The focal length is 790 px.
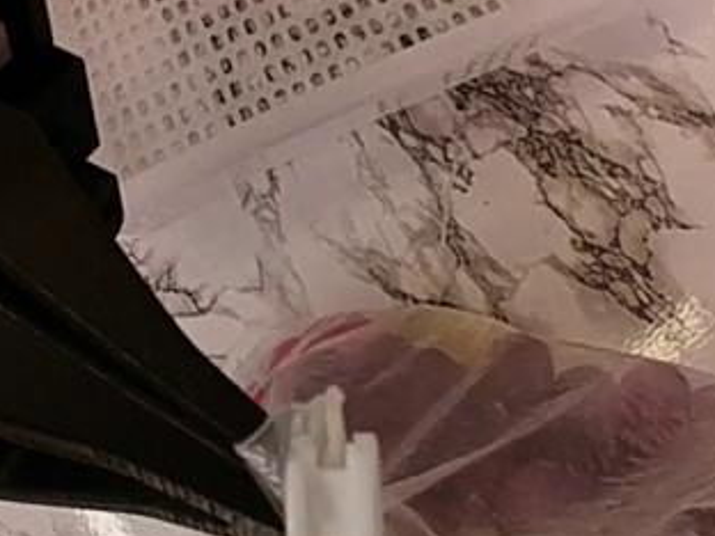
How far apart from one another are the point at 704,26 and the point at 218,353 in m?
0.289

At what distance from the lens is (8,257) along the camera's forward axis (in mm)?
101

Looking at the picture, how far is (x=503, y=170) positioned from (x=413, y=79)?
0.108m

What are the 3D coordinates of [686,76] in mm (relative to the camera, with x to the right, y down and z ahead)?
(160, -96, 358)

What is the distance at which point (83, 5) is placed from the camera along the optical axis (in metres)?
0.418

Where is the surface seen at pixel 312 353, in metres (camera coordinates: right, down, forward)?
(-0.020, 0.038, 0.347)

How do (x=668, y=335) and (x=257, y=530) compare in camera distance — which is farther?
(x=668, y=335)

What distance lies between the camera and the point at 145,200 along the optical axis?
269 millimetres

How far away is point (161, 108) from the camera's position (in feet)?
1.283

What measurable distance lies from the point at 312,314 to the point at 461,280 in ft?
0.225

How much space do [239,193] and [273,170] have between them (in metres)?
0.020

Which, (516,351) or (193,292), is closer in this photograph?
(516,351)

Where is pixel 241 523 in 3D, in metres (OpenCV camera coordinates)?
(-0.017, 0.037, 0.109)

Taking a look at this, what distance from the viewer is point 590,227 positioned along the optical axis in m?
0.347

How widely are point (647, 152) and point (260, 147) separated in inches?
7.45

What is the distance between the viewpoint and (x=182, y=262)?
0.373 meters

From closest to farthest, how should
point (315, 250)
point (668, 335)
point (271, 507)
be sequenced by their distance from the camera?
point (271, 507)
point (668, 335)
point (315, 250)

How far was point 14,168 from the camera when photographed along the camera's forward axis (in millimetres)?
106

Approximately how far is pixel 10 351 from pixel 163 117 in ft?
1.016

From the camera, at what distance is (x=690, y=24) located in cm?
36.5

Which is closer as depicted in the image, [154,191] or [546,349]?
[154,191]

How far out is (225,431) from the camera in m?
0.107

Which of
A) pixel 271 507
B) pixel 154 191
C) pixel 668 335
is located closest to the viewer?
pixel 271 507
